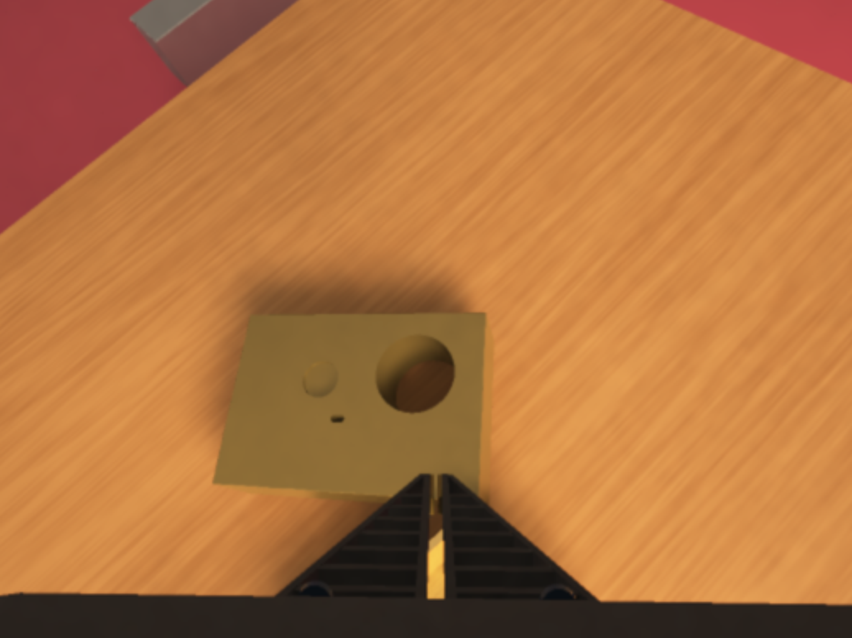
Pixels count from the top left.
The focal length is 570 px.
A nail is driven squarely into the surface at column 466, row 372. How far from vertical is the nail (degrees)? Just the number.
0
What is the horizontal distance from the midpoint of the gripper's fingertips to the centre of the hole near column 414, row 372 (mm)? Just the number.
97
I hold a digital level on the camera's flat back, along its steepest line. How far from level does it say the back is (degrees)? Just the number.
26
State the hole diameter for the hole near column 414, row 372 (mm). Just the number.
50
